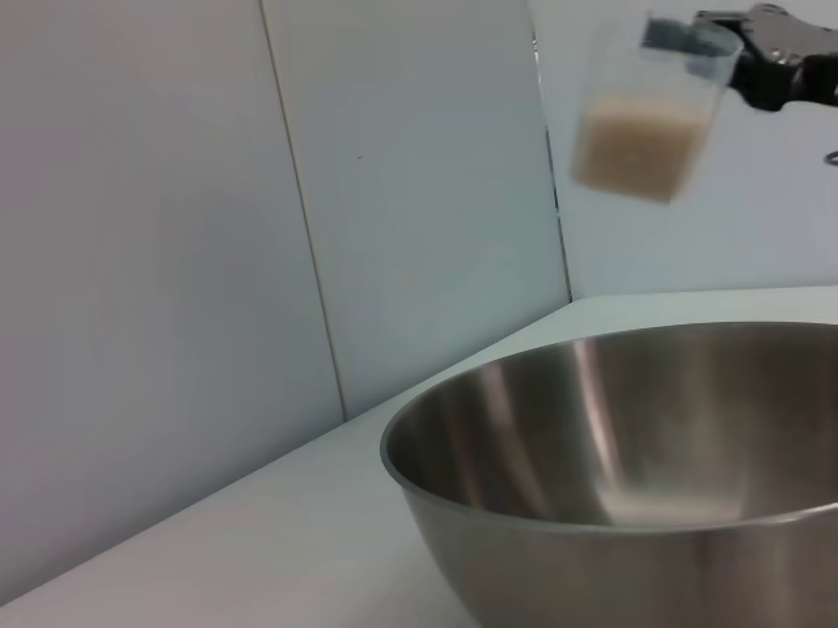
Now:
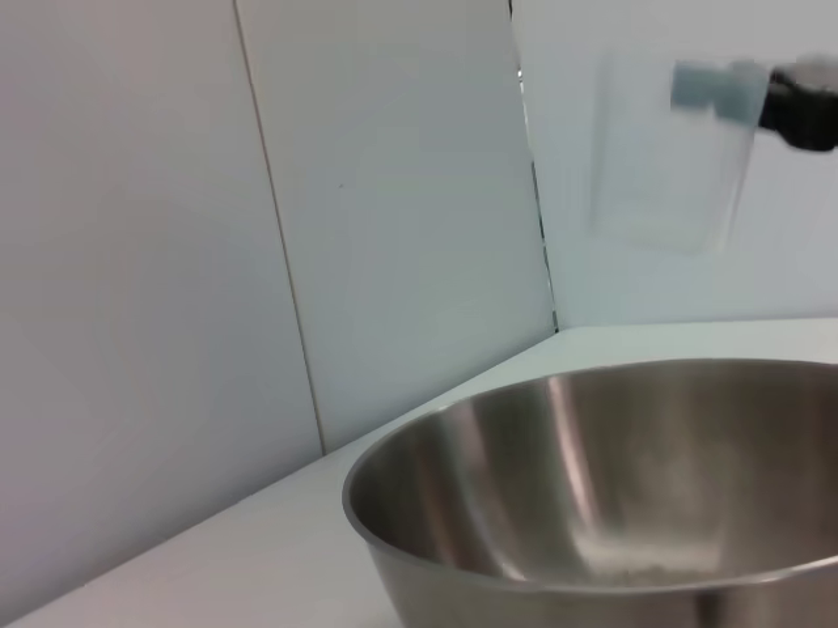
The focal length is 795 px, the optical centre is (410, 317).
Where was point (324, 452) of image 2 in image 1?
[345, 418]
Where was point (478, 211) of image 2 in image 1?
[494, 181]
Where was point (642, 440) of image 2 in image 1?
[664, 400]
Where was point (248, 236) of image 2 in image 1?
[273, 206]
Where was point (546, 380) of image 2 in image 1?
[571, 343]
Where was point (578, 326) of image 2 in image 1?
[592, 295]
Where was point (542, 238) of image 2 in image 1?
[556, 209]
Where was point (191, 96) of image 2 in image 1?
[218, 67]
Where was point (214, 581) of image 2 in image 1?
[249, 537]
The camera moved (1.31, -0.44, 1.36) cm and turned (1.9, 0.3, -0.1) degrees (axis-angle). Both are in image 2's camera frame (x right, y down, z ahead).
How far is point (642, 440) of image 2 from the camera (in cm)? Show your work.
In image 1: (664, 400)
Lens distortion: small
Without the rotation = (664, 400) rotated by (-1.9, -0.3, 0.1) degrees = (660, 427)
Disparity in x = 660 - 642 = 18 px
Pixels from centre = 660 - 410 = 250 px
Depth = (focal length * move right - pixels from centre * move ahead) / disparity = (795 * 1.31 - 250 * 1.36) / 18 = (1041.45 - 340) / 18 = 701.45 / 18 = 39.0 cm
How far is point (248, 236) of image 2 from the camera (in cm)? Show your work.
In image 1: (273, 206)
Lens distortion: small
Without the rotation = (273, 206) rotated by (-1.9, -0.3, 0.1) degrees = (269, 232)
Disparity in x = 269 - 248 = 21 px
Pixels from centre = 269 - 410 = -141 px
Depth = (focal length * move right - pixels from centre * move ahead) / disparity = (795 * 1.31 - (-141) * 1.36) / 21 = (1041.45 - (-191.76)) / 21 = 1233.21 / 21 = 58.7 cm
